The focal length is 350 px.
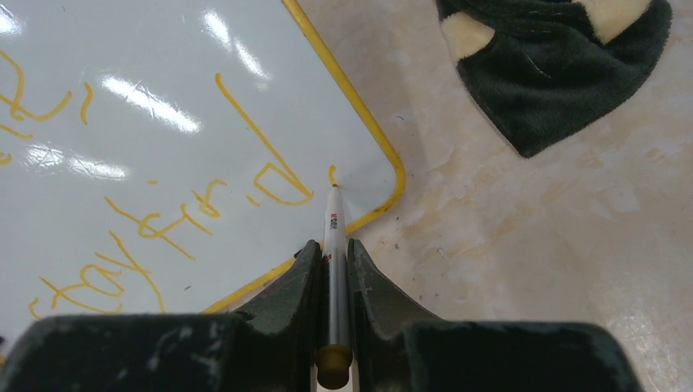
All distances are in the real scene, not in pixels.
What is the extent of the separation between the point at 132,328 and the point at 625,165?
0.25m

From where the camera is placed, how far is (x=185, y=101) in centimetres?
18.9

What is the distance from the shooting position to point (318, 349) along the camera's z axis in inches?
3.69

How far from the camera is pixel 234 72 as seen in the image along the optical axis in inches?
7.16

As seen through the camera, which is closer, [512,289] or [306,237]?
[512,289]

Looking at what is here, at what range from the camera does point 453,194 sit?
0.24m

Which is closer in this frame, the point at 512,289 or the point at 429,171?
the point at 512,289

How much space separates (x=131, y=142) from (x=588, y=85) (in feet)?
0.89

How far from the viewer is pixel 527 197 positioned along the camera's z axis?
0.721ft

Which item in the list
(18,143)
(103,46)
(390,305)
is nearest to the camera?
(390,305)

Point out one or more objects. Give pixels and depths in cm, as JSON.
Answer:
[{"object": "white marker", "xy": [333, 229], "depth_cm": 15.8}]

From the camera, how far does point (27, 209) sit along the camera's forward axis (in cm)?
21.7

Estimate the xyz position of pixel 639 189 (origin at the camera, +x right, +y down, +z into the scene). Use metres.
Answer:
(0.165, -0.005, 0.197)

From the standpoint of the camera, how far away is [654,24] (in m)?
0.20

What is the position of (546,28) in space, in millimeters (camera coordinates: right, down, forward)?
(127, -108, 222)

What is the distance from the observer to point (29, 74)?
179mm

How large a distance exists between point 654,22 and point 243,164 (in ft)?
0.83

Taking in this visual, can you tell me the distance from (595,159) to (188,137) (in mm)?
239
